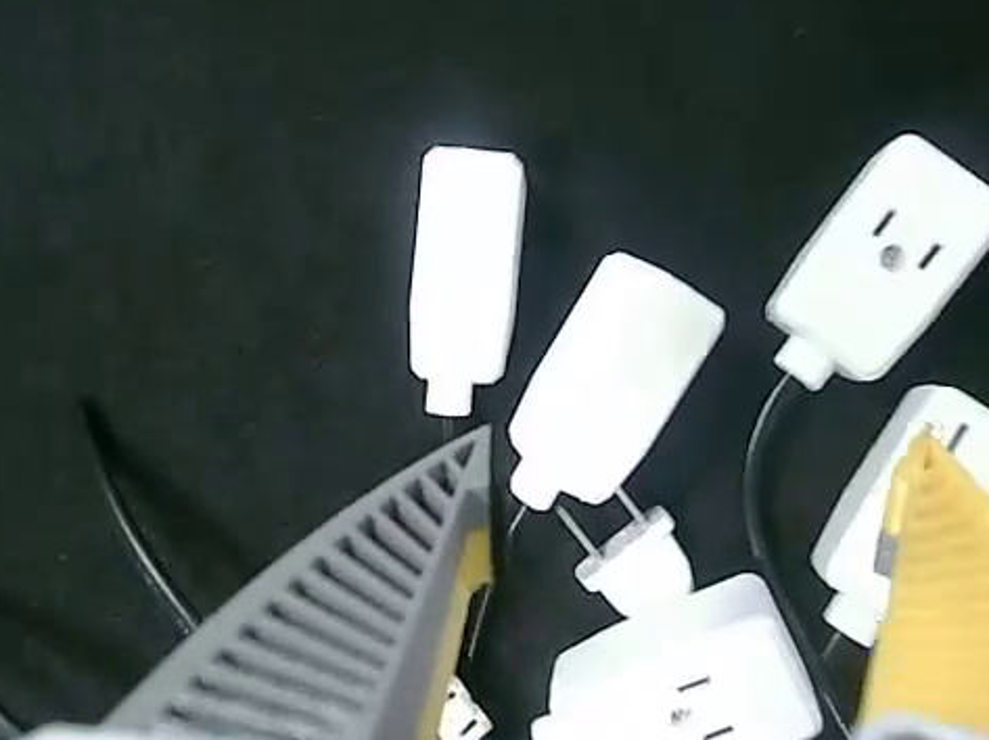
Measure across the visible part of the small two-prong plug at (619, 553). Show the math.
Actual span ≈ 2.2 cm
Opposite edges: (577, 566), (673, 538)
Apparent span = √((673 − 577)² + (566 − 538)²) = 100 px
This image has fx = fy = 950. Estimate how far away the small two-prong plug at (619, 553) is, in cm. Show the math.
Depth = focal length × actual span / apparent span = 950 × 2.2 / 100 = 20.9 cm
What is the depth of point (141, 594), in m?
0.219
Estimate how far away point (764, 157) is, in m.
0.227
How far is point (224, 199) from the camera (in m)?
0.230
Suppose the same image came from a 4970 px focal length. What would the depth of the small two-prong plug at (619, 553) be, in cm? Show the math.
Depth = focal length × actual span / apparent span = 4970 × 2.2 / 100 = 109.3 cm
